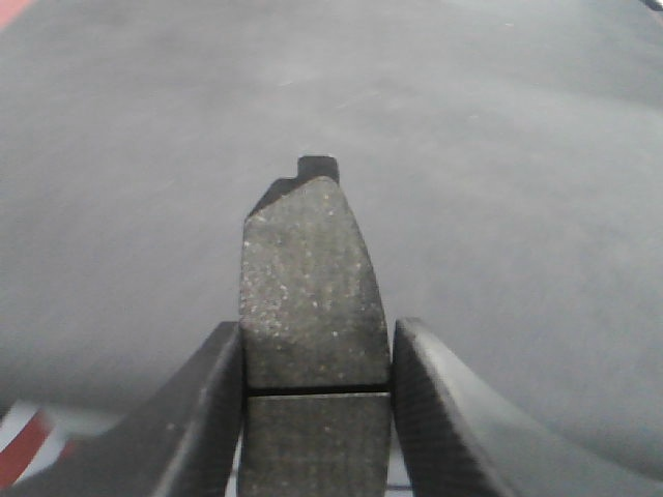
From where the picture was taken, the point at (151, 61) is about 67.8cm away.
The distance separating the point at (542, 126) and the point at (483, 29) is roughly 33.2cm.
Of the point at (210, 317) and the point at (420, 177), the one with the larger depth is the point at (420, 177).
Checking the point at (542, 126) against the point at (479, 183), the one with less depth is the point at (479, 183).
Of the point at (122, 401) and the point at (483, 29), the one nearer the lens is the point at (122, 401).
The point at (420, 177) lies at a distance from the point at (210, 317) of about 31.5cm.
